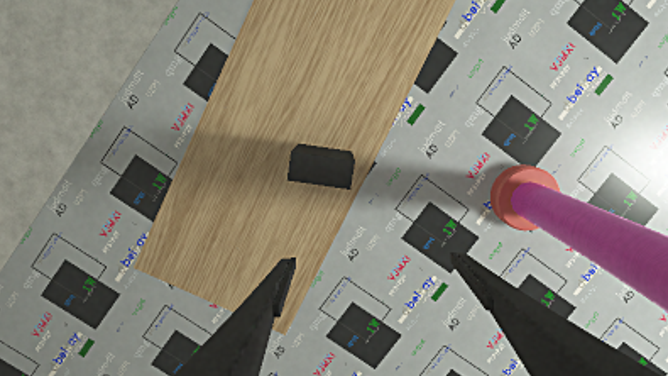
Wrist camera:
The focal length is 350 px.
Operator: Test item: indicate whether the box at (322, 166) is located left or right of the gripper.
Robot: Left.
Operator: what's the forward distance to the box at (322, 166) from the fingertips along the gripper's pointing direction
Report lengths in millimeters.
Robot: 261 mm.
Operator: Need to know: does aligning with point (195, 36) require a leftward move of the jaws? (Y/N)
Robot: Y.
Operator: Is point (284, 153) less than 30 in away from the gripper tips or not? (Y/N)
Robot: Y.
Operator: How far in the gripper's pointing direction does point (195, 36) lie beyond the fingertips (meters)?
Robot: 0.337 m.
